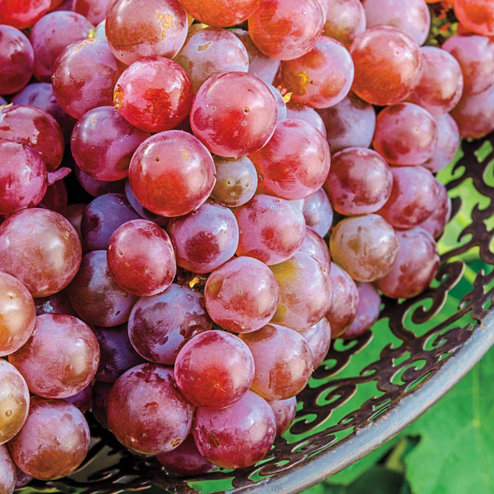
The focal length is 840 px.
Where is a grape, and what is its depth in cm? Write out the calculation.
Location: (149, 410)
Opposite edges: (131, 368), (167, 452)
Size in the image = √((167 − 131)² + (452 − 368)²) = 91 px
True size ≈ 2.0 cm
Depth = focal length × true size / size in the image = 840 × 2.0 / 91 = 18.5 cm
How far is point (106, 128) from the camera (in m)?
0.18
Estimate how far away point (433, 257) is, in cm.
23.4
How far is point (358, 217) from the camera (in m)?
0.22
